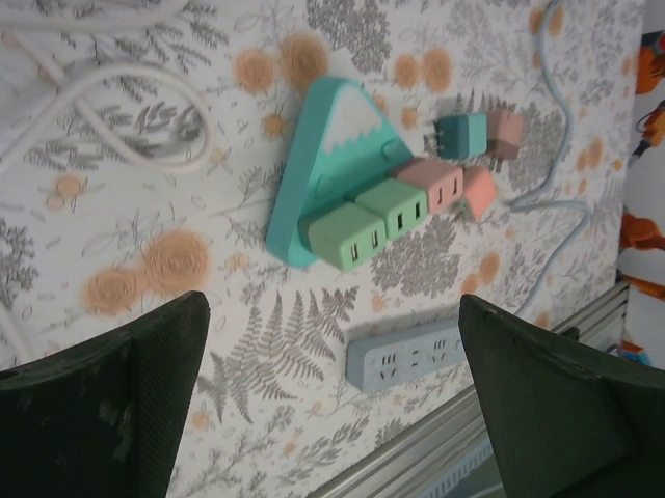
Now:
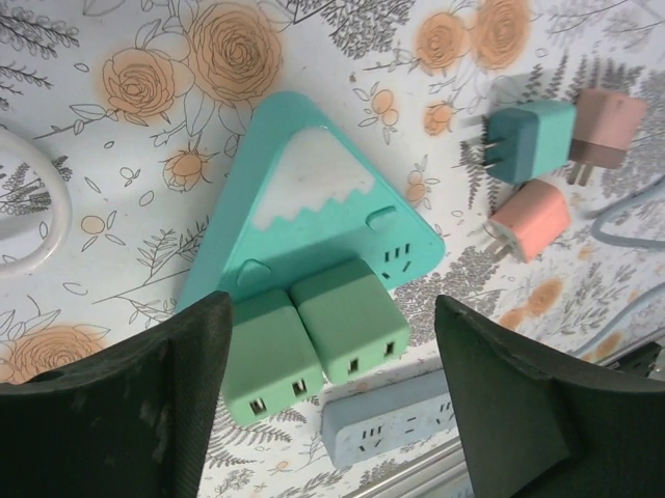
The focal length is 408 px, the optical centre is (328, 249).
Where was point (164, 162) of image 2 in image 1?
[261, 120]
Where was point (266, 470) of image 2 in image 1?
[304, 411]
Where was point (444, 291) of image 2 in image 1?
[423, 248]
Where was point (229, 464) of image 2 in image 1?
[277, 397]
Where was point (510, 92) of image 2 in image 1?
[447, 108]
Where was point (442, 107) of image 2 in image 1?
[410, 111]
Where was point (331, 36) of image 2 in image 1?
[351, 60]
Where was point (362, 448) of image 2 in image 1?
[382, 375]
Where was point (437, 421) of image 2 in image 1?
[433, 359]
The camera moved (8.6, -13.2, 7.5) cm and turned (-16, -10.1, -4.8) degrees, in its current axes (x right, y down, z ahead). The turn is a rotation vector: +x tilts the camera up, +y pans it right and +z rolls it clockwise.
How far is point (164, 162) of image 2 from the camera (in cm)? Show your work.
Same point in image 1: (261, 120)
Lens distortion: small
Corrected for the turn = (261, 120) rotated by (16, 10.1, 4.8) degrees = (347, -22)
Disparity in y = -22 - 162 = -184 px
Pixels from centre = -22 - 249 = -271 px
Depth = (focal length * move down - pixels from centre * move ahead) / disparity = (408 * (-13.2) - (-271) * 7.5) / (-184) = (-5385.6 - (-2032.5)) / (-184) = -3353.1 / (-184) = 18.2 cm
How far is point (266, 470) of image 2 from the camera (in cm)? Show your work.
Same point in image 1: (304, 411)
Lens distortion: small
Corrected for the turn = (304, 411) rotated by (16, 10.1, 4.8) degrees = (368, 290)
Disparity in y = 290 - 470 = -180 px
Pixels from centre = 290 - 249 = 41 px
Depth = (focal length * move down - pixels from centre * move ahead) / disparity = (408 * (-13.2) - 41 * 7.5) / (-180) = (-5385.6 - 307.5) / (-180) = -5693.1 / (-180) = 31.6 cm
